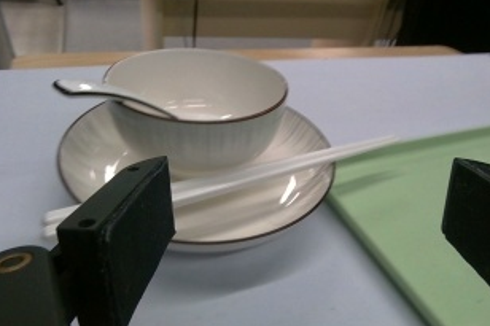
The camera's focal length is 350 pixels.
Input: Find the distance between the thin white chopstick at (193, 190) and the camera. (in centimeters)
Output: 20.2 cm
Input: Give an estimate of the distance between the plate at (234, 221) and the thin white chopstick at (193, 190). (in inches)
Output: 1.5 in
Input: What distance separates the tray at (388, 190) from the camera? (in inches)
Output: 11.0 in
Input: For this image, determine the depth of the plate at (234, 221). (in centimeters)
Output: 22.4 cm
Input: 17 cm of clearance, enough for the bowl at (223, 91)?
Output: yes
